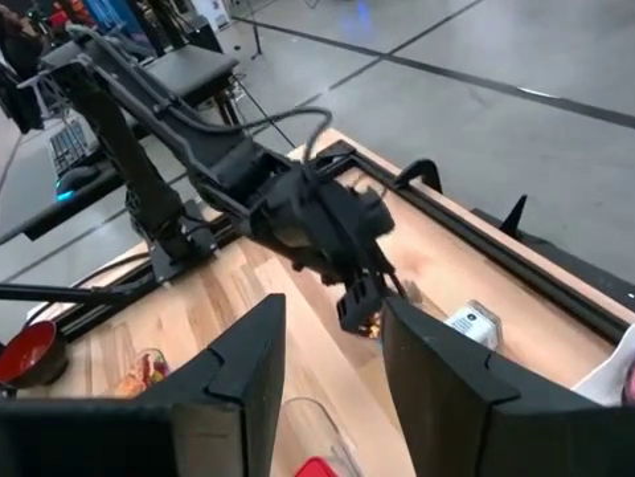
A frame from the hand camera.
camera to the point at (509, 109) distance pls
Answer in centimetres. Don't use digits.
two hundred thirty-three centimetres
camera to the point at (574, 143) distance pls
Answer in centimetres. Don't use digits.
one hundred ninety-eight centimetres
camera to the point at (365, 35) distance pls
Answer in centimetres. Don't use digits.
three hundred ninety-three centimetres
camera to the point at (283, 178) distance pls
Answer in centimetres. Don't use digits.
forty centimetres
camera to the point at (625, 219) distance pls
Answer in centimetres. Don't use digits.
one hundred sixty centimetres
